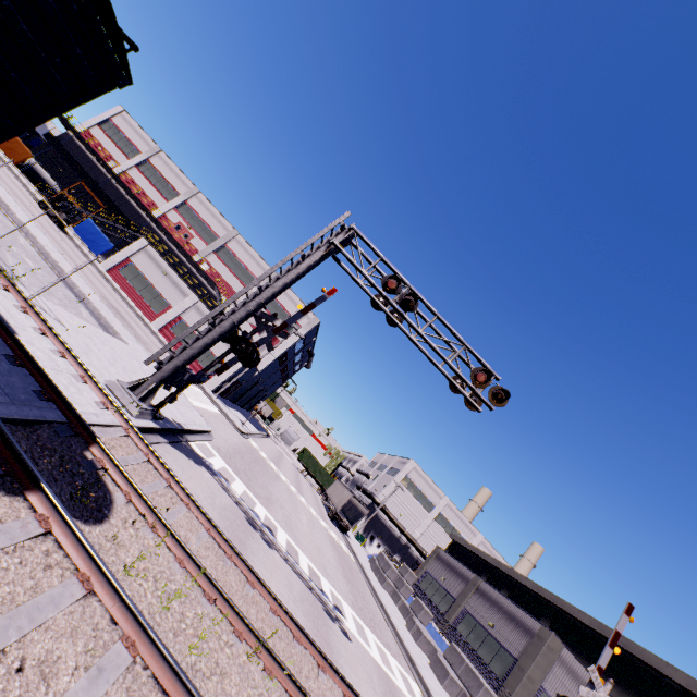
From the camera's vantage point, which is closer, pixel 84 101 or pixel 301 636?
pixel 84 101

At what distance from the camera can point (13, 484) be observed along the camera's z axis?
14.1ft

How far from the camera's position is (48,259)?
1691 centimetres

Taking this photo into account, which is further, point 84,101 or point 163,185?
point 163,185

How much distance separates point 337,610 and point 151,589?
10.9 meters

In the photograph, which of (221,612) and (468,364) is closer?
(221,612)

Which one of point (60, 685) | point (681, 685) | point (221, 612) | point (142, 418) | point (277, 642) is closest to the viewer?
point (60, 685)

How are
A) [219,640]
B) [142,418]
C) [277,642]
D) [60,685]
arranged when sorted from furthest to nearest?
1. [142,418]
2. [277,642]
3. [219,640]
4. [60,685]

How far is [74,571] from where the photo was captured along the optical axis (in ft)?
13.6

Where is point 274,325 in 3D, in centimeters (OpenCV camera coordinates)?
(-266, -85, 1262)

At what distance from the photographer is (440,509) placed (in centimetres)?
5738

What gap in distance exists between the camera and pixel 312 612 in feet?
35.6

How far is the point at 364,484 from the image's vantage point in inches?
2736

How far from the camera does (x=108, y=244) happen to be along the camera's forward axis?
115 ft

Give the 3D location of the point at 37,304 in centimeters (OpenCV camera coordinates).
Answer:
(-878, -125, 984)

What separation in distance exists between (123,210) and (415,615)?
53939mm

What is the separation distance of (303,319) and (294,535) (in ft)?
100

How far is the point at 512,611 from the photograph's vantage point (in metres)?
23.7

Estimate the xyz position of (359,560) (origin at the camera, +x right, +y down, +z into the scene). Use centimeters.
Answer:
(104, 1936, 3184)

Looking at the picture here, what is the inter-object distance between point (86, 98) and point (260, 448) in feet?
108

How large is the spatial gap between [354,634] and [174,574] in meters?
10.6

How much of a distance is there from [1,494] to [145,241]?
38.0m

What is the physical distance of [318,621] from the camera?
424 inches
